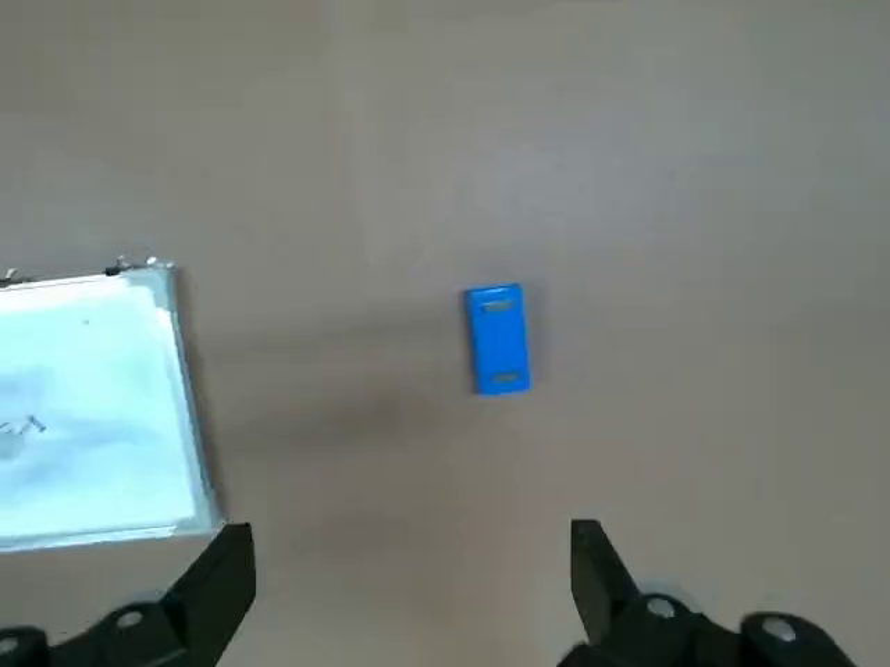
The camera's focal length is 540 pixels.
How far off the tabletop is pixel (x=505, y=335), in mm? 31 mm
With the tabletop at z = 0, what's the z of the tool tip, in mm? 411 mm
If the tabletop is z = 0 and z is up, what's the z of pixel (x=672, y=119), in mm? 0 mm
